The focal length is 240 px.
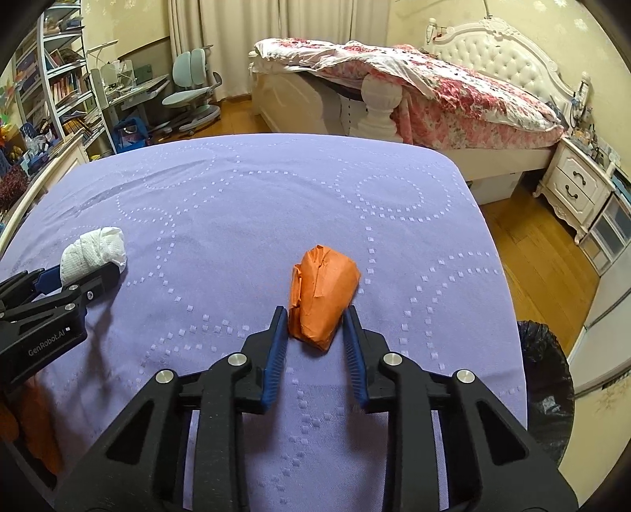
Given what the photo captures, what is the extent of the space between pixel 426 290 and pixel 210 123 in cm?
235.2

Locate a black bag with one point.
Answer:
[546, 386]

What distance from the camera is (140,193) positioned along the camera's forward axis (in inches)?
8.34

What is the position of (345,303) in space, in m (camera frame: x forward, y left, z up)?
(0.124, -0.015, -0.025)

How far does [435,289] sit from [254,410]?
119mm

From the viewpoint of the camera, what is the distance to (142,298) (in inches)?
5.22

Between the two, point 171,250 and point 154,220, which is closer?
point 171,250

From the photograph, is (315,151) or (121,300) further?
(315,151)

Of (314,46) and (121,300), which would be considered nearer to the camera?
(121,300)

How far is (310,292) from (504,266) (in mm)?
1136

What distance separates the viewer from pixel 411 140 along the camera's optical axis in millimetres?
507

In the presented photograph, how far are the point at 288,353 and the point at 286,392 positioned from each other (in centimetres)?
2.1

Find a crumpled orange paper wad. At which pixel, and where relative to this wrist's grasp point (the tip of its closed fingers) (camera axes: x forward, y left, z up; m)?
(322, 295), offset (-0.011, -0.002, 0.016)

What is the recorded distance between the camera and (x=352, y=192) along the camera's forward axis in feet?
0.63

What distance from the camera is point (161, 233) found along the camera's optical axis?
0.559ft

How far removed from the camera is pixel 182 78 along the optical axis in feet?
5.14

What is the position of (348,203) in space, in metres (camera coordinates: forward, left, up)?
(0.185, -0.024, 0.040)

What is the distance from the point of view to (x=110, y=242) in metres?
0.13

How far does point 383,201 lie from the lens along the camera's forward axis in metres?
0.18
